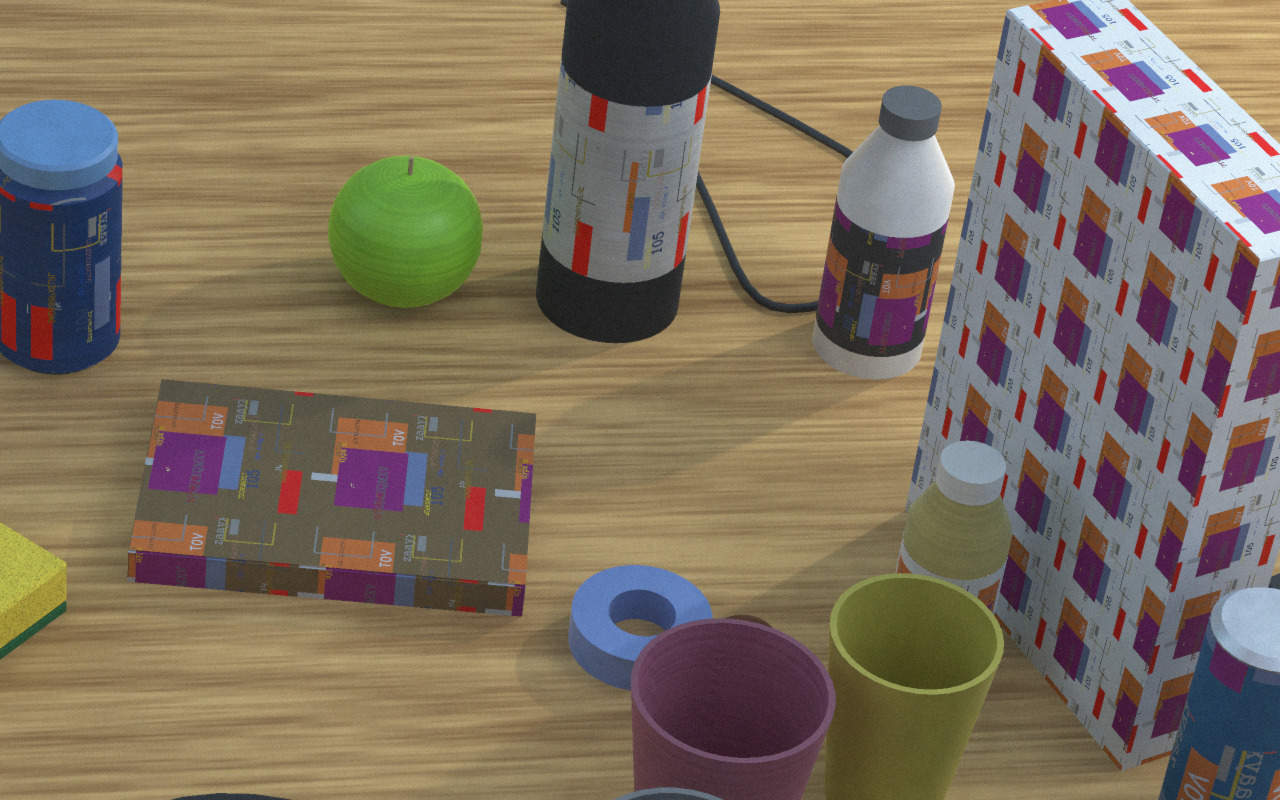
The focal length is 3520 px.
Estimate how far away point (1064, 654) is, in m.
1.65
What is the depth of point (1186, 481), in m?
1.52
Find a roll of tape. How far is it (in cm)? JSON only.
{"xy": [622, 603], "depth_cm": 166.2}
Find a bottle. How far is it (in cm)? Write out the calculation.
Location: (886, 242)
Edges: (832, 221), (943, 242)
Apparent span = √((943 − 832)² + (242 − 221)²) = 113 px
Physical span ≈ 5.7 cm
Distance = focal length × physical span ÷ apparent span = 3520 × 5.7 ÷ 113 = 177.6 cm
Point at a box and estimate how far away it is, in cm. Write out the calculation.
Location: (1116, 358)
Edges: (1058, 694), (1187, 57)
Apparent span = √((1187 − 1058)² + (694 − 57)²) = 650 px
Physical span ≈ 31.3 cm
Distance = focal length × physical span ÷ apparent span = 3520 × 31.3 ÷ 650 = 169.5 cm
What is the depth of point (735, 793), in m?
1.47
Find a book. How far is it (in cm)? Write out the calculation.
Location: (335, 498)
Edges: (142, 480), (529, 514)
Apparent span = √((529 − 142)² + (514 − 480)²) = 388 px
Physical span ≈ 18.5 cm
Distance = focal length × physical span ÷ apparent span = 3520 × 18.5 ÷ 388 = 167.8 cm
